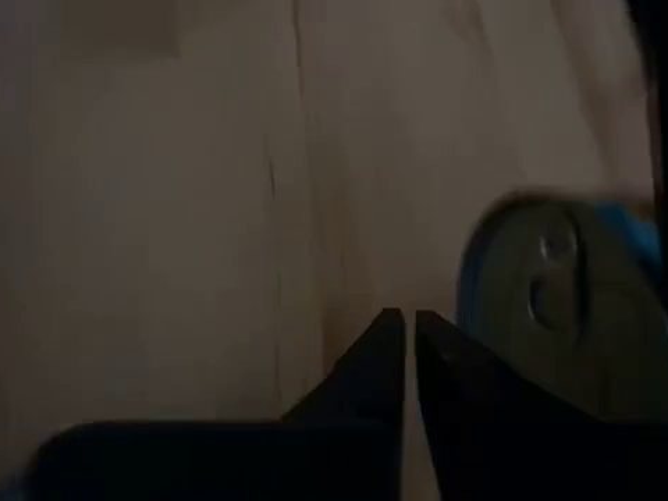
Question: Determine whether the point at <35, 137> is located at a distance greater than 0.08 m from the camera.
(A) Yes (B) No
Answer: A

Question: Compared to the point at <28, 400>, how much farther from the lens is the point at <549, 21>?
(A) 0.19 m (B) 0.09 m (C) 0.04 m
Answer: B

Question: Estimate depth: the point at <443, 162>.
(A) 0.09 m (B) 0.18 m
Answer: B

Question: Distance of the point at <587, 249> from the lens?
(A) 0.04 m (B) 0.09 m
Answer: B

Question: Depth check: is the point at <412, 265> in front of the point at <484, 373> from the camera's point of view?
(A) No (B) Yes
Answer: A

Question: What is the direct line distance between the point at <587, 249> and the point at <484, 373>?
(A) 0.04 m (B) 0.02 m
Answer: A

